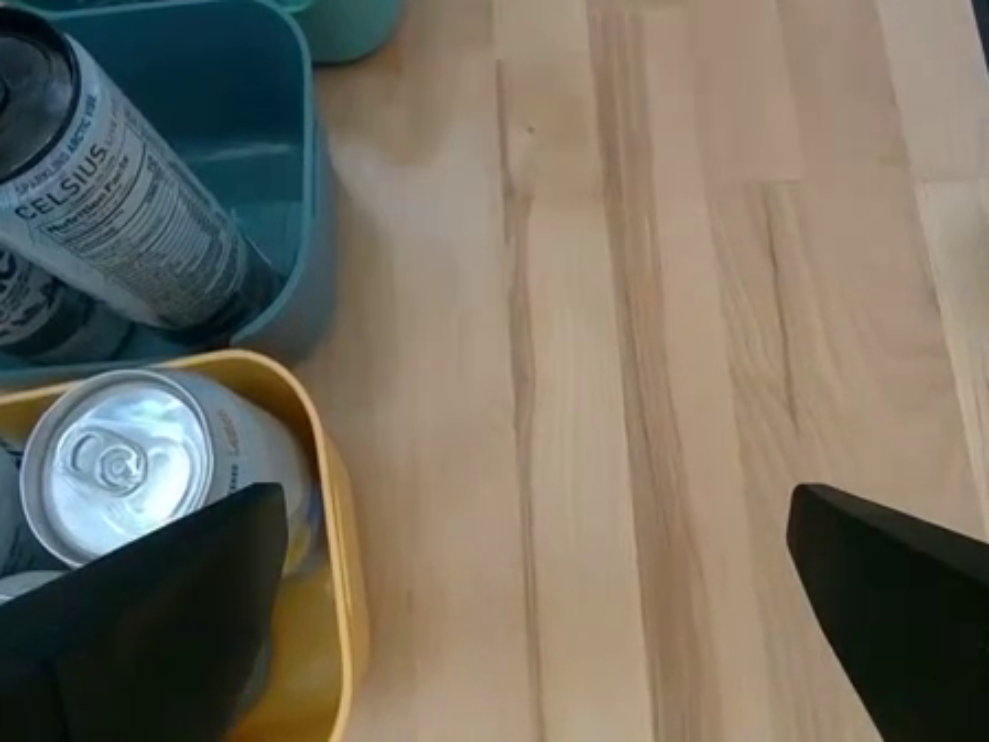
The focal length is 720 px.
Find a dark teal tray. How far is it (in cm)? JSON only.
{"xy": [214, 84], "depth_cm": 31.6}
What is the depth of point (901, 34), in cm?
34.1
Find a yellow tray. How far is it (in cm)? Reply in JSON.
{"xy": [285, 740], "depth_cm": 27.8}
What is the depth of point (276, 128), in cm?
34.0
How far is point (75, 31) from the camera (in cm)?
28.7
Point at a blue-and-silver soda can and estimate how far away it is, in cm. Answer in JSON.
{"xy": [20, 139], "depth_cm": 18.1}
